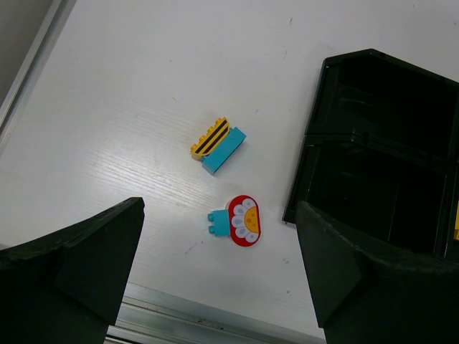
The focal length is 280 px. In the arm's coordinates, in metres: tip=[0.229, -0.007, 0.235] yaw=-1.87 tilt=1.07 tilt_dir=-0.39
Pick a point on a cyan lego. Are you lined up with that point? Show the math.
Cyan lego: pixel (214, 160)
Going straight down, the gripper lands at: (196, 217)
Gap right in the image ~ 0.018 m
Gap up in the image ~ 0.069 m
Image right, in the arm's axes = (cos(yaw), sin(yaw)) = (cos(-1.87), sin(-1.87)) = (-0.295, -0.956)
Image up, in the arm's axes = (-sin(yaw), cos(yaw)) = (0.956, -0.295)
Move = gap right * image right + gap up * image up = 0.018 * (-0.295, -0.956) + 0.069 * (0.956, -0.295) = (0.061, -0.038) m
Goal = tip + move = (0.229, -0.007) + (0.061, -0.038) = (0.290, -0.045) m
Distance to move = sqrt(0.061**2 + (-0.038)**2) = 0.072 m
Lined up (within 0.02 m)? 0.072 >= 0.02, so no
